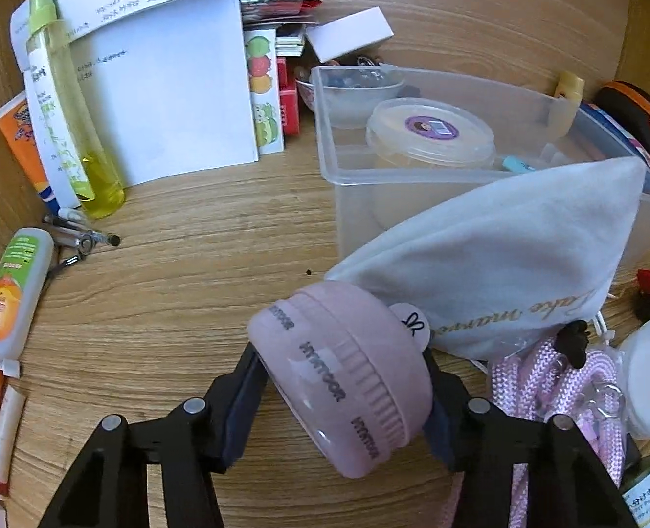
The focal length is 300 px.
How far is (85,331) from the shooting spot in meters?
0.135

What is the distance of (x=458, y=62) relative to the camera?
0.918 ft

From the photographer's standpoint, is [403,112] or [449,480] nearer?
[449,480]

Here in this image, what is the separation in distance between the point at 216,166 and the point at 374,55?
0.214m

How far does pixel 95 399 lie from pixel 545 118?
16.15 inches

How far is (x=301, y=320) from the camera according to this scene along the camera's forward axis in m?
0.077

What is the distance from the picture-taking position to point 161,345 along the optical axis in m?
0.132

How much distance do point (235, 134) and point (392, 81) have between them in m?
0.131

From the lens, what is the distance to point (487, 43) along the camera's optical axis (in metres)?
0.255

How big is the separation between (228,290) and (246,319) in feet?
0.071

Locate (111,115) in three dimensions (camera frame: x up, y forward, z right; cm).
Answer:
(12.2, 17.8, -17.6)

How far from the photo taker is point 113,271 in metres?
0.164

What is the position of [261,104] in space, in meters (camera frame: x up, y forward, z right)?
(0.126, 0.210, -0.051)

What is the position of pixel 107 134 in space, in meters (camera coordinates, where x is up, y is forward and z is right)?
(0.110, 0.187, -0.184)

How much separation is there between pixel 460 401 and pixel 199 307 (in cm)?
12.9

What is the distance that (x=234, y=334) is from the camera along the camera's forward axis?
0.137 m

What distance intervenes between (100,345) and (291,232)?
0.439 ft

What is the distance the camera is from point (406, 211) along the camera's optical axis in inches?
4.29

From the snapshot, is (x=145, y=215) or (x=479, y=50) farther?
(x=479, y=50)

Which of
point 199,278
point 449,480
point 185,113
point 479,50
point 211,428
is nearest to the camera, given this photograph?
point 211,428

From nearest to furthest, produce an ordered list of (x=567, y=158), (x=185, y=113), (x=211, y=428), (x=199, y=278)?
(x=211, y=428) → (x=199, y=278) → (x=185, y=113) → (x=567, y=158)

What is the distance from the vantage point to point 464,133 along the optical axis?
0.441 ft
